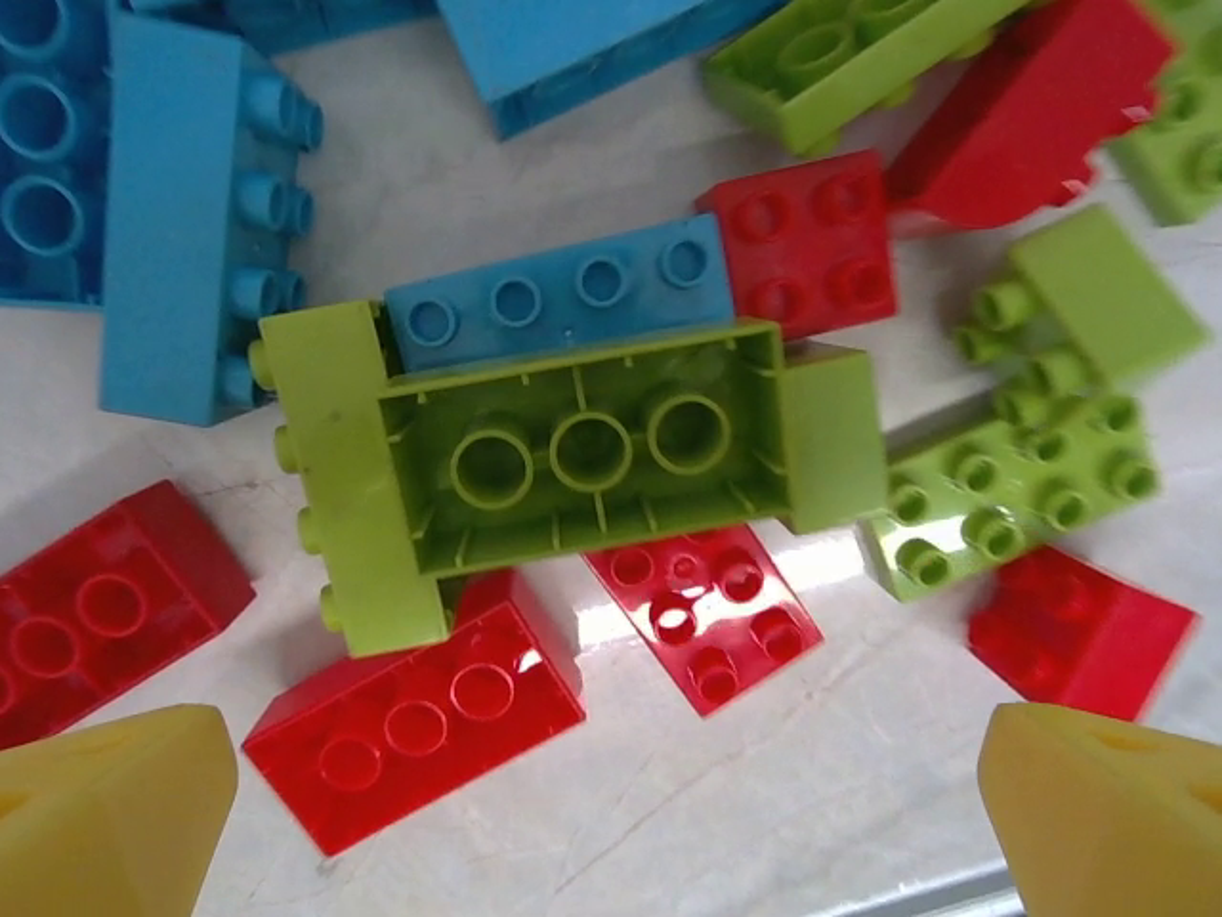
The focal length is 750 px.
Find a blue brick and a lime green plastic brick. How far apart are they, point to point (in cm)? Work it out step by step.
Blue brick: pixel (655, 277), depth: about 14.0 cm
Lime green plastic brick: pixel (986, 491), depth: about 16.0 cm
Gap across the image: about 8.3 cm
Depth gap = 16.0 - 14.0 = 2.0 cm
Straight-line distance = sqrt(gap across the image^2 + depth gap^2) = sqrt(8.3^2 + 2.0^2) = 8.5 cm
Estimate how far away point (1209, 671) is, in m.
0.19
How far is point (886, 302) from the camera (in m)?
0.14
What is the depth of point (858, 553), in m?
0.17
